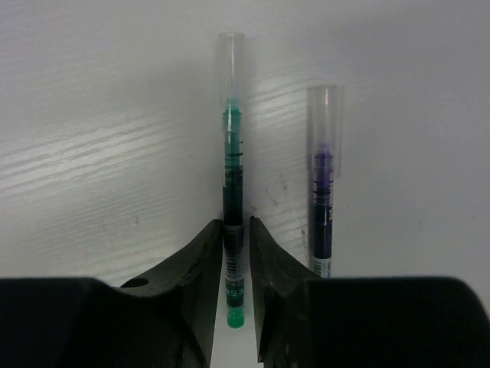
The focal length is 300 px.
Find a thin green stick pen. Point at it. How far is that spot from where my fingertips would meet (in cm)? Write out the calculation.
Where the fingertips would meet: pixel (235, 225), depth ≈ 14.9 cm
Thin green stick pen: pixel (230, 42), depth ≈ 13.6 cm
Forward = object depth − fingertip depth = 13.6 − 14.9 = -1.3 cm
Right of the fingertips ≈ -0.2 cm
Down from the fingertips ≈ -8.4 cm
Straight-line distance = √(forward² + right² + down²) = √((-1.3)² + (-0.2)² + (-8.4)²) = 8.5 cm
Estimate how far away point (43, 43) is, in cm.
12.9
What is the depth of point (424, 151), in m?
0.156
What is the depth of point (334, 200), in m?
0.157
